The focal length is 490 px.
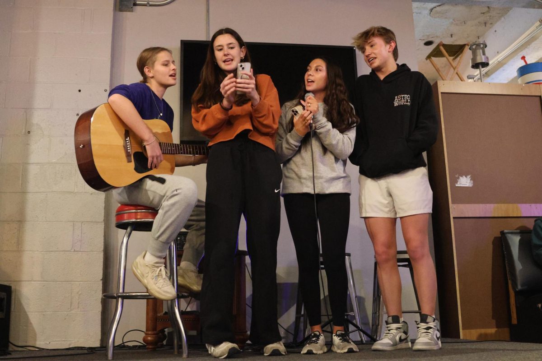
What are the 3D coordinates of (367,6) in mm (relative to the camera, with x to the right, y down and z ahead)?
(773, -1389, 3912)

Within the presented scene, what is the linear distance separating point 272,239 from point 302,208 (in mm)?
282

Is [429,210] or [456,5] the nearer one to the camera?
[429,210]

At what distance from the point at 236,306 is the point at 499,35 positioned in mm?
4923

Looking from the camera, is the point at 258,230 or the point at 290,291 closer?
the point at 258,230

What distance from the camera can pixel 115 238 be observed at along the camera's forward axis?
325 cm

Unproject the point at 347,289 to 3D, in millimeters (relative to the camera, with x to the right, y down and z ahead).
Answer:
(349, 500, 2248)

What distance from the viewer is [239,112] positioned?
6.87ft

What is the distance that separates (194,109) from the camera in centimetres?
218

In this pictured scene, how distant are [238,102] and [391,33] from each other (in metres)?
0.96

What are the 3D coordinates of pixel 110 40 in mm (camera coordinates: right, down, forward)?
(-1120, -975, 3420)

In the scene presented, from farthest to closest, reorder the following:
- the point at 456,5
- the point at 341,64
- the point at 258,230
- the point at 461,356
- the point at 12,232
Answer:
the point at 456,5, the point at 341,64, the point at 12,232, the point at 258,230, the point at 461,356

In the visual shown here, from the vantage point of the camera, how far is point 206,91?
221cm

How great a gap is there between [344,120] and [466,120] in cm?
153

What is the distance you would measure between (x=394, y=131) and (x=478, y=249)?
4.74 ft

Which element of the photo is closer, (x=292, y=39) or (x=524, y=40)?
(x=292, y=39)

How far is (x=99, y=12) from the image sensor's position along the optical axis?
3.46 metres

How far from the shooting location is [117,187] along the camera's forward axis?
6.50ft

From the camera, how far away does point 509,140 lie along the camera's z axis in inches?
138

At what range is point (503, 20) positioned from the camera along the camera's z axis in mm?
5598

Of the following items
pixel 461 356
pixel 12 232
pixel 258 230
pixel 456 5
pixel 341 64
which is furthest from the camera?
pixel 456 5

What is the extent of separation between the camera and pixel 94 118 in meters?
1.99

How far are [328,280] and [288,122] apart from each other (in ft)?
2.57
